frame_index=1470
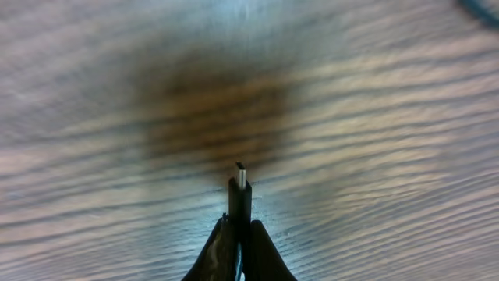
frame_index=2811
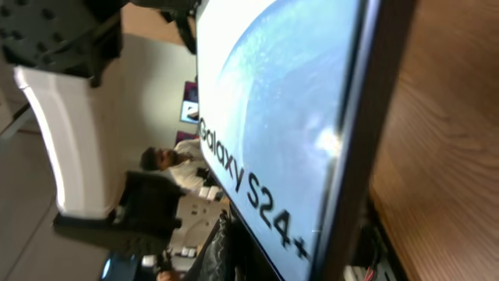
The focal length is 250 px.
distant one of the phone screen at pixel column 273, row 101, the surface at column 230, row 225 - The surface at column 230, row 225
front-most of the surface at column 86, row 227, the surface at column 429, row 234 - The surface at column 86, row 227
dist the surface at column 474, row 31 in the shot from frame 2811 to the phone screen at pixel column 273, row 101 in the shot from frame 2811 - 46.6 cm
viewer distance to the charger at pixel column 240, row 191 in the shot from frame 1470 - 9.3 cm
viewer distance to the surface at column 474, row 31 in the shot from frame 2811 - 35.8 cm
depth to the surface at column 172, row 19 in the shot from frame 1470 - 9.3 cm
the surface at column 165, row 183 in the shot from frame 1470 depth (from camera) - 11.0 cm
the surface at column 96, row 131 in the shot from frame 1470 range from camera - 10.1 cm
